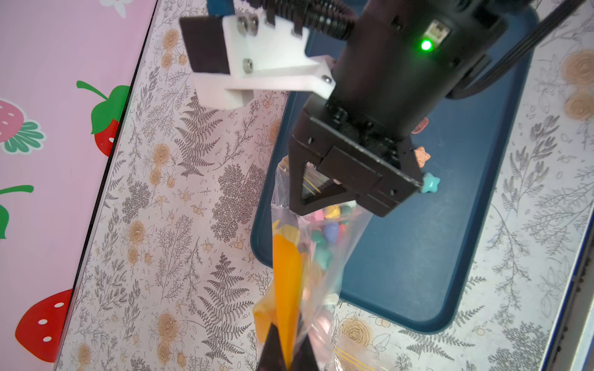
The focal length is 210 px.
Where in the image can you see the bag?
(322, 257)

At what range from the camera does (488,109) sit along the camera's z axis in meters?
0.247

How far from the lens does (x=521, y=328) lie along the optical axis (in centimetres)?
22.7

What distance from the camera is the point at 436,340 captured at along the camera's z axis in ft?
0.814

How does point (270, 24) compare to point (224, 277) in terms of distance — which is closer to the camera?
point (270, 24)

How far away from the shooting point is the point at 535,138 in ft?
0.771

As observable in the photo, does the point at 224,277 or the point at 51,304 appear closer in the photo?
the point at 224,277

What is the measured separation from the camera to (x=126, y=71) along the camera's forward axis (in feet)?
1.440

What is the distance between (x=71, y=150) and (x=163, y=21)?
29.5 centimetres

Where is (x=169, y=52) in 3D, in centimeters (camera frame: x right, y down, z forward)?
(-23.5, -25.5, 40.5)

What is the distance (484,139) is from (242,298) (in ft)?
1.246

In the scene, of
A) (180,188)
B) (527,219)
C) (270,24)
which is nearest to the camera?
(270,24)

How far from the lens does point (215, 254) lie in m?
0.343

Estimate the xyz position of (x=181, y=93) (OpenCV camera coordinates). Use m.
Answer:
(-0.203, -0.173, 0.389)

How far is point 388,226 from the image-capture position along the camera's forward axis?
0.881ft

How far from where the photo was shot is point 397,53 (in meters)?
0.091

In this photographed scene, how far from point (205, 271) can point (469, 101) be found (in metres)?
0.435

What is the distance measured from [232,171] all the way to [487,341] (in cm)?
38.7
